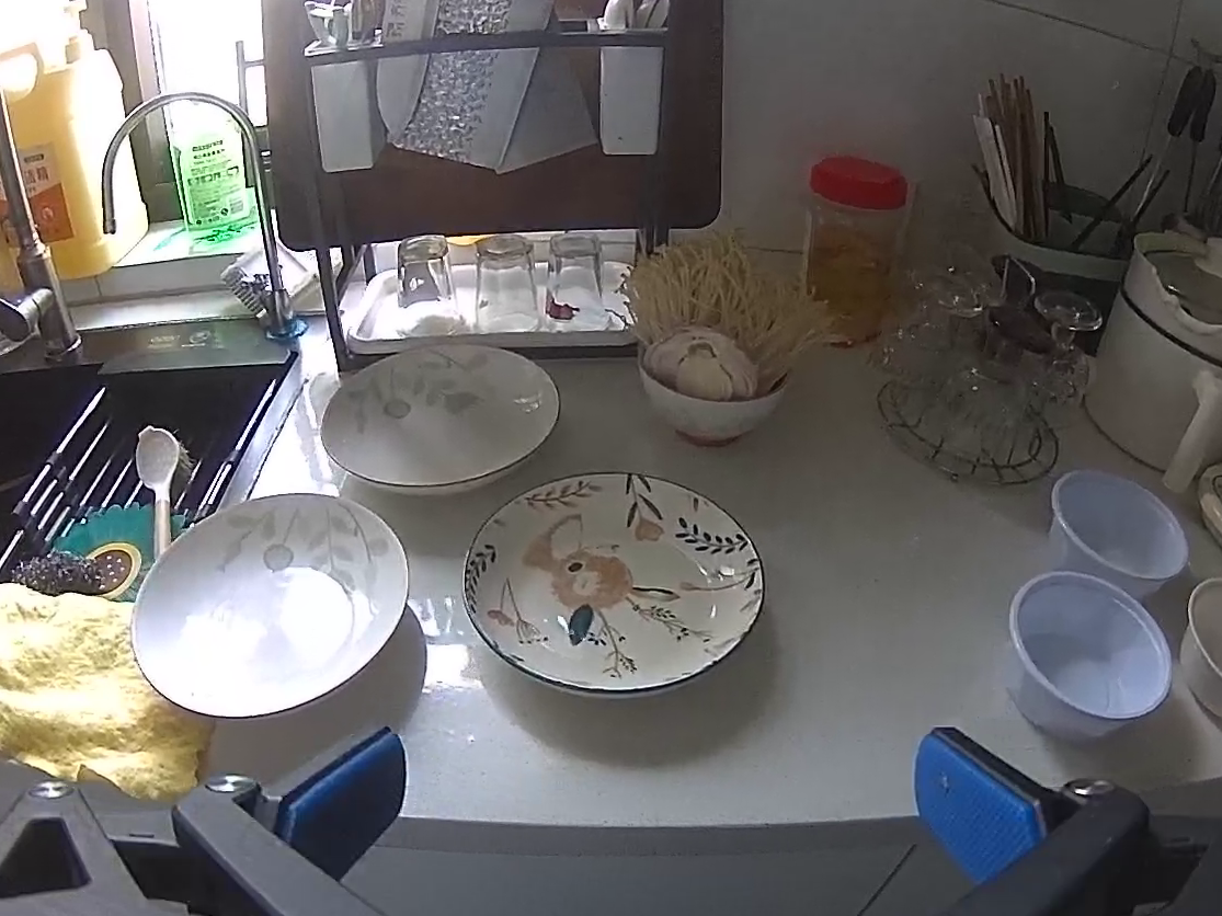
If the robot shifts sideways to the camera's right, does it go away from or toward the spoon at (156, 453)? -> away from
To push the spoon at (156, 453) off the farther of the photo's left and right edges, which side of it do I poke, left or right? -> left
